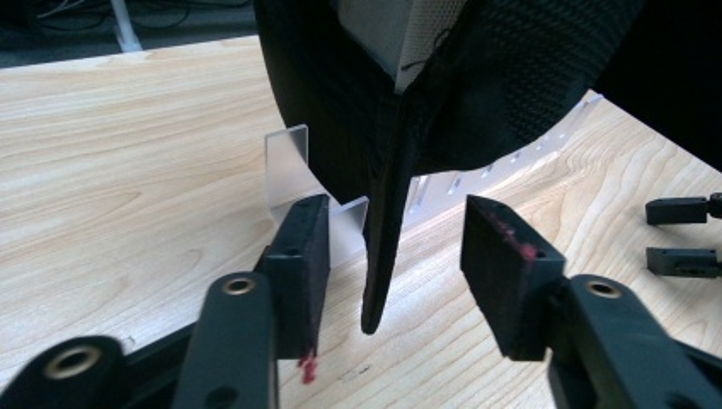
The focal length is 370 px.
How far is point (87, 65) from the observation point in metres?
0.365

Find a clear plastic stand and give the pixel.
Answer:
[290,167]
